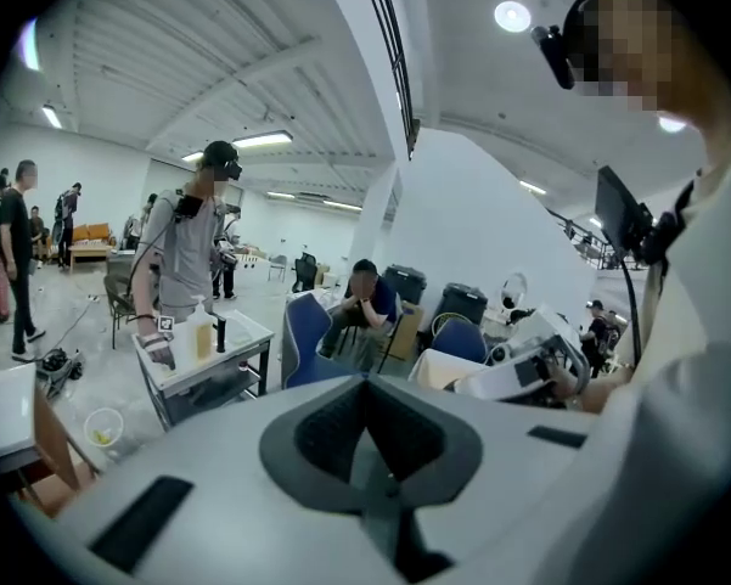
What is the depth value of the table at [237, 348]? Answer in centimetres. Round it.
Approximately 80cm
What is the depth value of the surface at [344, 121]? Answer in centimetres. Round it.
Approximately 169cm
What is the depth value of the blue chair at [307, 335]? Answer in centimetres. Round it.
Approximately 84cm
What is the depth value of the surface at [505, 301]? Answer in centimetres. Round it.
Approximately 256cm
What is the depth value of the surface at [247, 197]? Answer in centimetres. Round it.
Approximately 426cm
